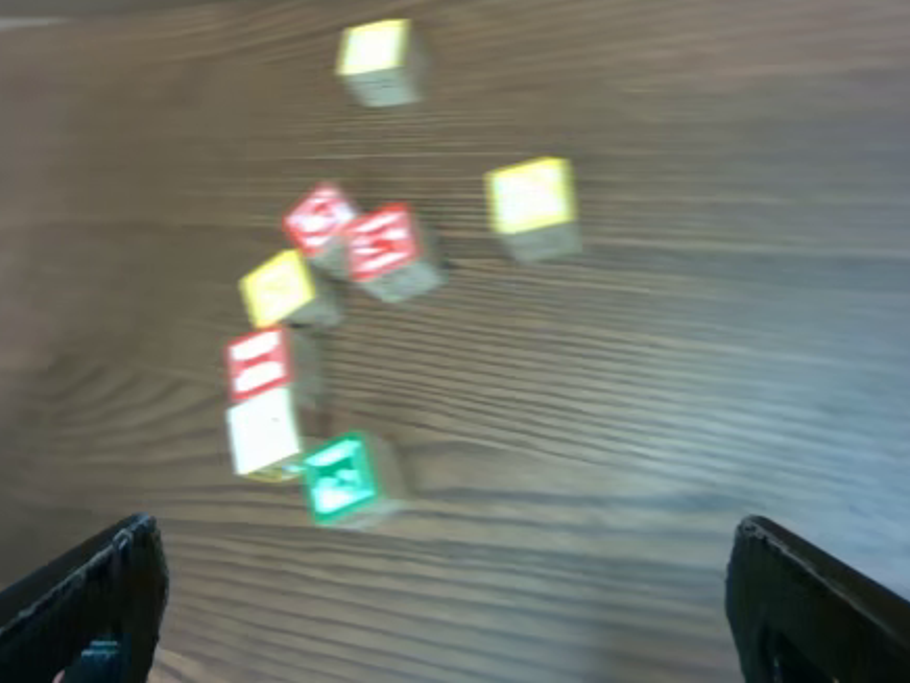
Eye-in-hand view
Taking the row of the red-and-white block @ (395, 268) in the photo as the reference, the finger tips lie below it.
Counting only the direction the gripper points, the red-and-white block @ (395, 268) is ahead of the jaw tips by 0.20 metres.
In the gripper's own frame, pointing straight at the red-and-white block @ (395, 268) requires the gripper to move down.
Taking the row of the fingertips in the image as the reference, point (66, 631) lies below it.
